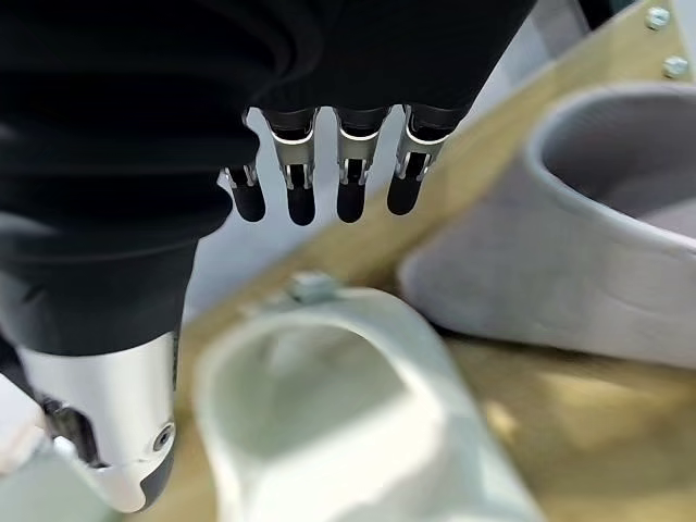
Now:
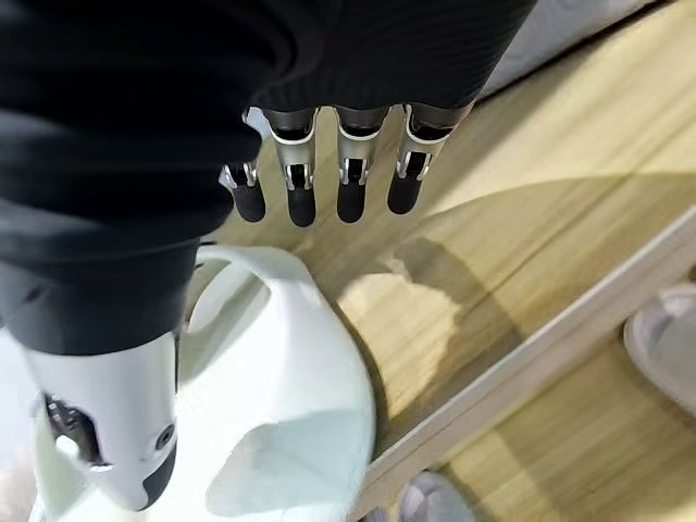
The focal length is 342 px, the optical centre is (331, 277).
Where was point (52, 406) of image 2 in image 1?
on the gripper
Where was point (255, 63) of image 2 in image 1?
on the gripper
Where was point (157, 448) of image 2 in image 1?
on the gripper
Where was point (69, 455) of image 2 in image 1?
on the gripper
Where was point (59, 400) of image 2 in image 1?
on the gripper
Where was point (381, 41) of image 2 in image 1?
on the gripper
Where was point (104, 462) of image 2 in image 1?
on the gripper
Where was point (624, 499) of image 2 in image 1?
out of view
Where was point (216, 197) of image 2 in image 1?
on the gripper
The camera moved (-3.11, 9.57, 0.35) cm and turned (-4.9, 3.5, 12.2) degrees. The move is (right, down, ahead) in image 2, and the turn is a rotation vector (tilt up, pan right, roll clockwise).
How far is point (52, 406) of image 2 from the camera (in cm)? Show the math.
In image 1: it moves with the camera, so can't triangulate
Estimated depth ≈ 6.4 cm
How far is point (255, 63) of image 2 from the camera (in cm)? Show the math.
In image 1: it moves with the camera, so can't triangulate
Estimated depth ≈ 5.0 cm
